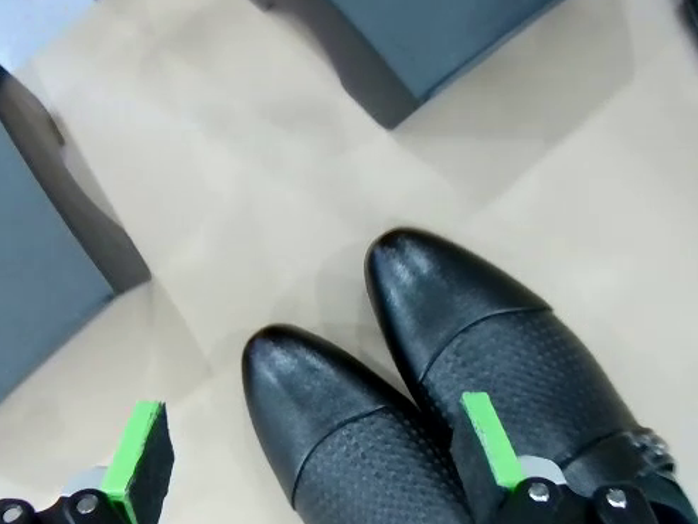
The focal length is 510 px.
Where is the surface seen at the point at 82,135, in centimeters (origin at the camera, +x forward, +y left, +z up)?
(30.4, 17.7, 8.6)

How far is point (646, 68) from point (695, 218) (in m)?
0.105

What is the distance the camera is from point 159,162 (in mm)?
299

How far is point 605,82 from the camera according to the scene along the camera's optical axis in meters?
0.290

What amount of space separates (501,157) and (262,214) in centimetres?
14.3

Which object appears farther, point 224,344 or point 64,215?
point 224,344

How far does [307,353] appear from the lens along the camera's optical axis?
0.241 metres

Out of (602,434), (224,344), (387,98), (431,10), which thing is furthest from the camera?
(224,344)

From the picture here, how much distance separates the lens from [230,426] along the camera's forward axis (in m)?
0.274

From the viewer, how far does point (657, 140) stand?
0.283 m

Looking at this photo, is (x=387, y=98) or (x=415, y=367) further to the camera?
(x=387, y=98)

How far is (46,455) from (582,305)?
13.57 inches

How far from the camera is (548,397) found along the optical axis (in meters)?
0.209

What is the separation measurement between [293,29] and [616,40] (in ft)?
0.715

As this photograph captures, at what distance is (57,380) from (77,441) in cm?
4.1

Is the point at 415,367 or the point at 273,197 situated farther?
the point at 273,197

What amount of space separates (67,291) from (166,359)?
0.078m

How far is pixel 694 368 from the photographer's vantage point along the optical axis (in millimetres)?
263

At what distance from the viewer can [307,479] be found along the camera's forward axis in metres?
0.230

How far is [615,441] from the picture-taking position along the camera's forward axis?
0.187 metres

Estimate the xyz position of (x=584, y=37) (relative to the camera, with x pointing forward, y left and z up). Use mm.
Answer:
(295, -158, 149)

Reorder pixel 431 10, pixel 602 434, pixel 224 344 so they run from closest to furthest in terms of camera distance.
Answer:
pixel 602 434, pixel 431 10, pixel 224 344

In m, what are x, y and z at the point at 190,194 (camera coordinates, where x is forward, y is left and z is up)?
(0.294, 0.094, 0.040)
